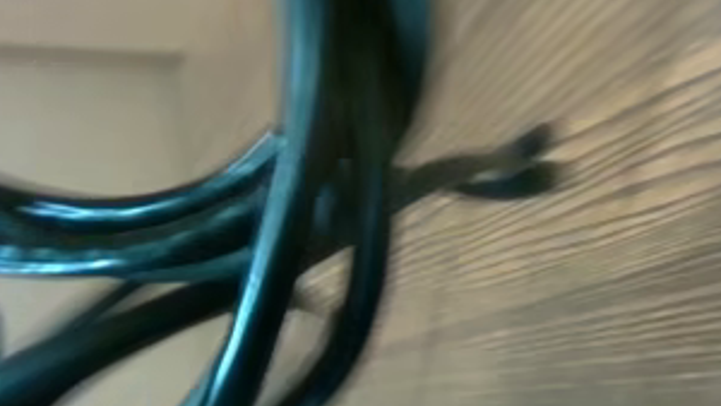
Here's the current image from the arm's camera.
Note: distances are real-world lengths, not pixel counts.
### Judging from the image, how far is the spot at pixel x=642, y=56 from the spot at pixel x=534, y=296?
0.130 metres

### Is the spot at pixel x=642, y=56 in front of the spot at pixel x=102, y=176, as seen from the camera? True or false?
true

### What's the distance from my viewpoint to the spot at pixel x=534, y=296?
0.372 metres

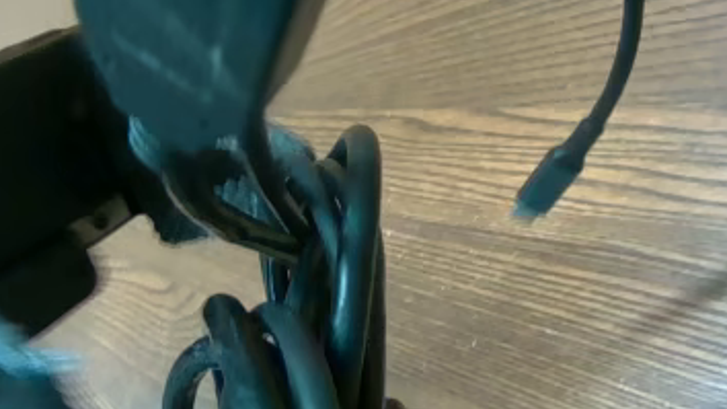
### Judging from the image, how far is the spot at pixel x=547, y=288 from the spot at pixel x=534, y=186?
0.052 metres

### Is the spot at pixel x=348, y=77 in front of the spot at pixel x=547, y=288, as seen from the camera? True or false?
false

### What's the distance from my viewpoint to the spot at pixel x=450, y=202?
0.391 metres

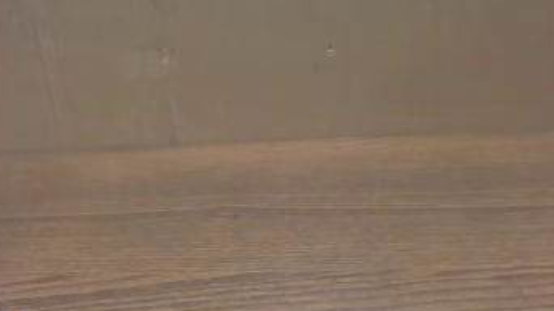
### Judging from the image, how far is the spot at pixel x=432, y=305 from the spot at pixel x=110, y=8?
0.463 metres

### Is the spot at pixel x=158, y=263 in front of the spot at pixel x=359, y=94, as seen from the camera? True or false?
true

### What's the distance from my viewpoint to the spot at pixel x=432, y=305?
0.359 metres

